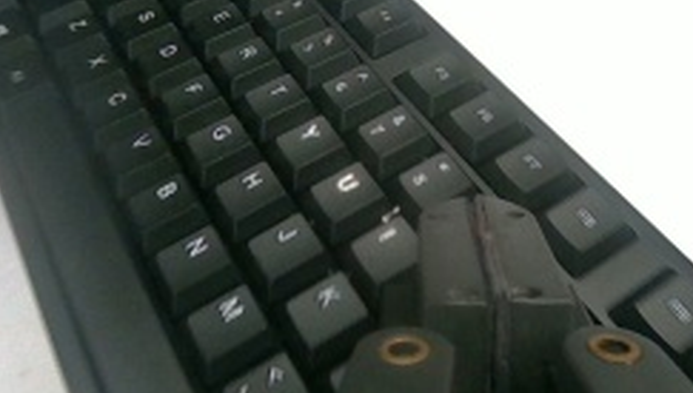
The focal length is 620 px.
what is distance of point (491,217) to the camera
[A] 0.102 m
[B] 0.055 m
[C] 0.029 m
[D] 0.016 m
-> [A] 0.102 m
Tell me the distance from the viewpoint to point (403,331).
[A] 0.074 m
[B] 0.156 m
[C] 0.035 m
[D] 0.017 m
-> [A] 0.074 m
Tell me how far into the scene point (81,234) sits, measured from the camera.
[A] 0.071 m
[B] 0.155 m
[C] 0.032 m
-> [B] 0.155 m
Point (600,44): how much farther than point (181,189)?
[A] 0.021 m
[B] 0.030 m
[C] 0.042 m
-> [C] 0.042 m
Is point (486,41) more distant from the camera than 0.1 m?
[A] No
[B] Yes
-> [B] Yes
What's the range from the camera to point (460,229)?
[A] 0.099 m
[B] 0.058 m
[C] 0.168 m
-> [A] 0.099 m
